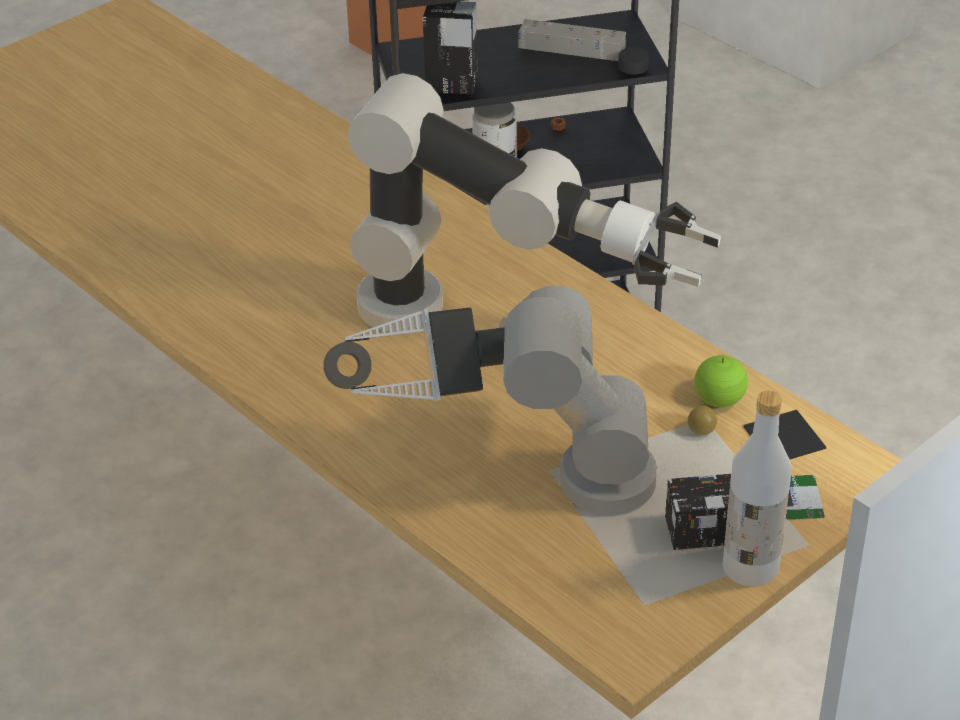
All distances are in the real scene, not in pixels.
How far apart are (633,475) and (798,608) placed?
961mm

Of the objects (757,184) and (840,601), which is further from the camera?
(757,184)

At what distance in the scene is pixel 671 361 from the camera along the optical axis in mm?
2877

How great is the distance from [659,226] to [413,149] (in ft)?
1.218

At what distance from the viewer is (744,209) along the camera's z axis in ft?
14.325

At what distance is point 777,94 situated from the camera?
4736mm

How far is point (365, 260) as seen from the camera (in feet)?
9.438

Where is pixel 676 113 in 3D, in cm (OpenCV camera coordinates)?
(48.6, -60.9, 467.7)

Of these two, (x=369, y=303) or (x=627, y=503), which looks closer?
(x=627, y=503)

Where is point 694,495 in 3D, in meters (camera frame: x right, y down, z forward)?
(0.289, 0.183, 2.551)

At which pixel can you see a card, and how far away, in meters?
(804,499), 2.645 meters

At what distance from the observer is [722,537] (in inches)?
101.12

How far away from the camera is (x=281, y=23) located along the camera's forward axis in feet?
16.535

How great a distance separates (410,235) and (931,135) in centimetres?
214.9

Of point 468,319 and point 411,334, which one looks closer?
point 468,319

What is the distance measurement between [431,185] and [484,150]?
51.8cm

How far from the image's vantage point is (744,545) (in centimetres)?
247.8

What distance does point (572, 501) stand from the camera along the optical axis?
2642mm

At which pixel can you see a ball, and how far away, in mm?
(702, 420), 2721 mm
